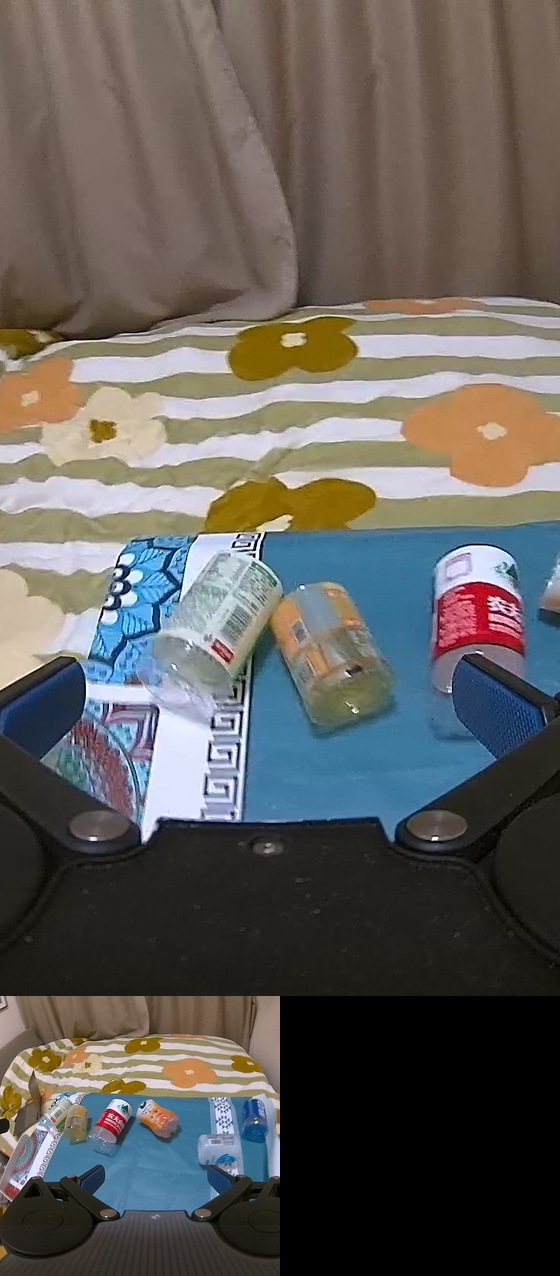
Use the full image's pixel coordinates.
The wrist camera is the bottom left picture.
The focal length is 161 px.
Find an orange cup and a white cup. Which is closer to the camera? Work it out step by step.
Orange cup: pixel (158, 1121), depth ≈ 32.6 cm
White cup: pixel (218, 1149), depth ≈ 27.1 cm
Comparison: 27.1 < 32.6
Closer to the camera: white cup
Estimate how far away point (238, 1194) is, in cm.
6.6
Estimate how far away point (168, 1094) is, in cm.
72.1
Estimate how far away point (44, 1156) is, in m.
0.355
